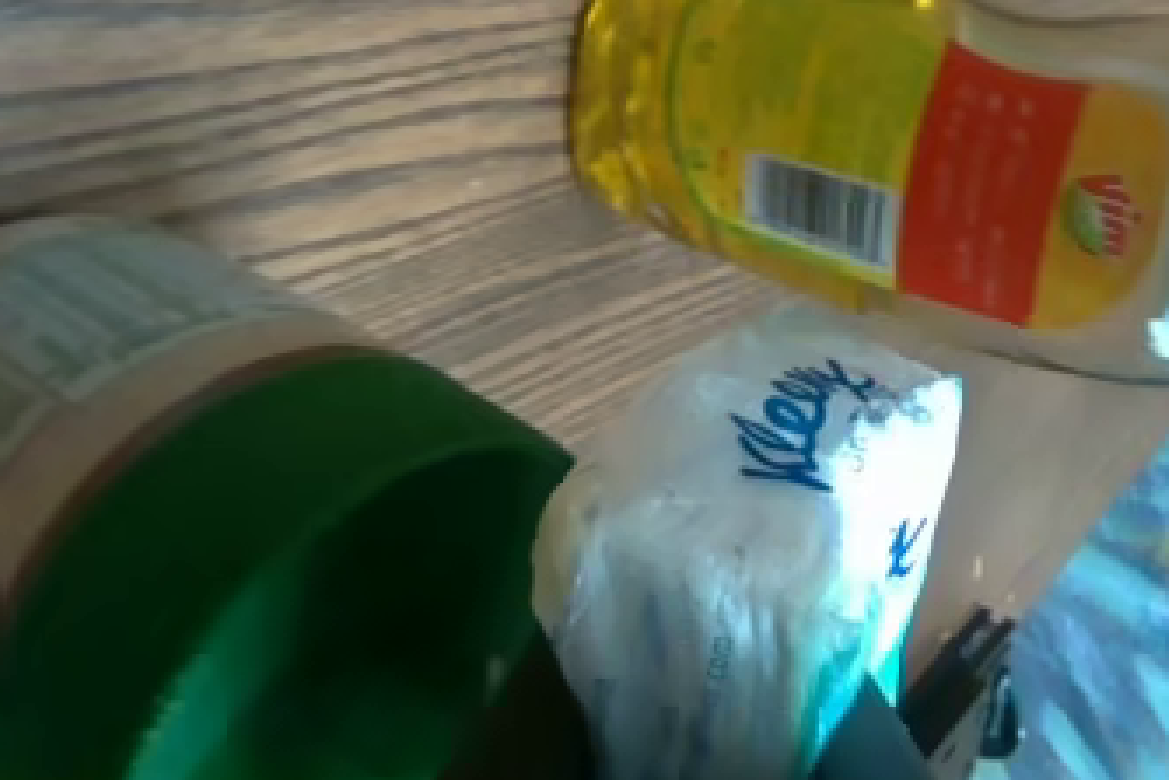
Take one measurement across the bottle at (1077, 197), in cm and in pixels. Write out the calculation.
Actual size ≈ 5.6 cm
Opposite edges: (1047, 366), (1110, 22)
Size in the image = √((1110 - 1047)² + (366 - 22)²) = 350 px
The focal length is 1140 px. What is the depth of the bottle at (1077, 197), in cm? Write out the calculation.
Depth = focal length × actual size / size in the image = 1140 × 5.6 / 350 = 18.2 cm
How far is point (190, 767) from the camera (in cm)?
10.4
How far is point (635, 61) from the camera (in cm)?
21.9
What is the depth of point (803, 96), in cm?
19.9
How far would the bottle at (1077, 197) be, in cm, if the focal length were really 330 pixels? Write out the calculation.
Depth = focal length × actual size / size in the image = 330 × 5.6 / 350 = 5.3 cm
